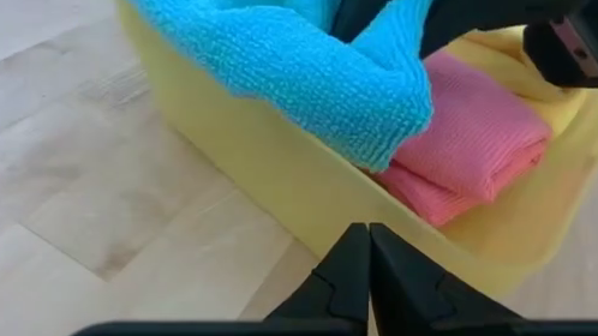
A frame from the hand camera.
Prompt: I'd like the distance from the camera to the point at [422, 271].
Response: 7.2cm.

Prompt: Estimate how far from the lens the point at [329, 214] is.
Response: 13.7cm.

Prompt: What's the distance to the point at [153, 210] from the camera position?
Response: 16.7cm.

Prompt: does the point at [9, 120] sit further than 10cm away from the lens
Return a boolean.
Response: True

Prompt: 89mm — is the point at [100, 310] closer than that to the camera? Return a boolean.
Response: False

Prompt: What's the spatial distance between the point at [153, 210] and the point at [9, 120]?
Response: 8.8cm.

